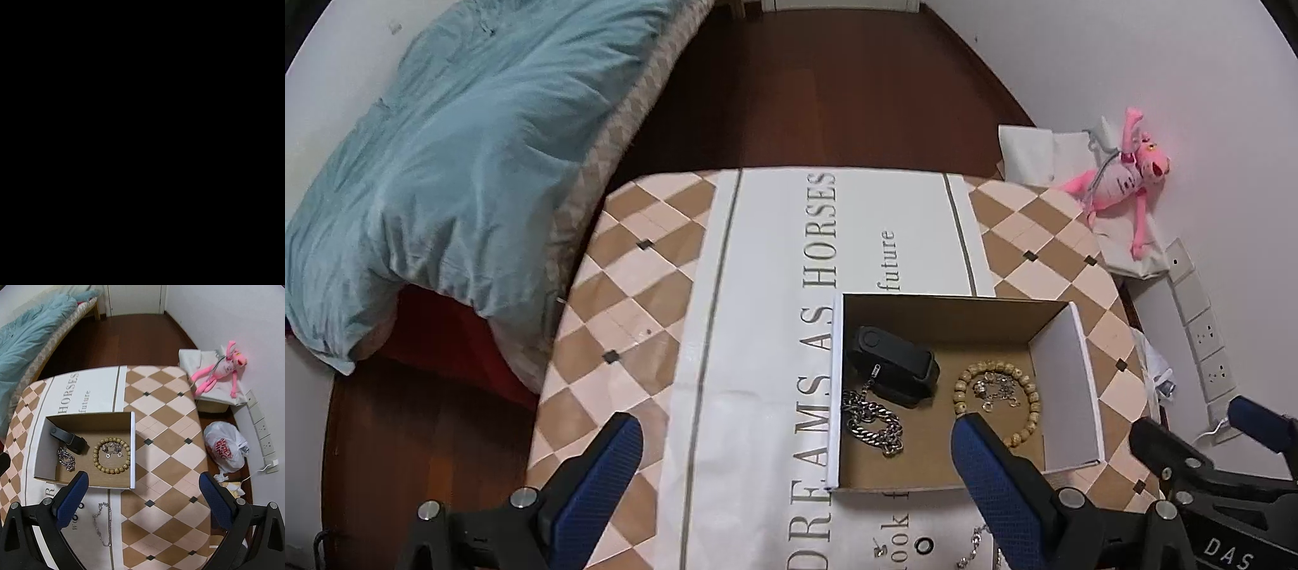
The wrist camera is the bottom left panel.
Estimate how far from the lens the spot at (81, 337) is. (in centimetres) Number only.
128.7
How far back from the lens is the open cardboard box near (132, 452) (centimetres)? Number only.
18.5
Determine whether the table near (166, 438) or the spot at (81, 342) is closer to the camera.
table near (166, 438)
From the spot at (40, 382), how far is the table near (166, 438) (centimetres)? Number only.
45.1
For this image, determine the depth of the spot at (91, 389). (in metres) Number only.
0.325
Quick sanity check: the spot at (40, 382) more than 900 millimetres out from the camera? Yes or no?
No.
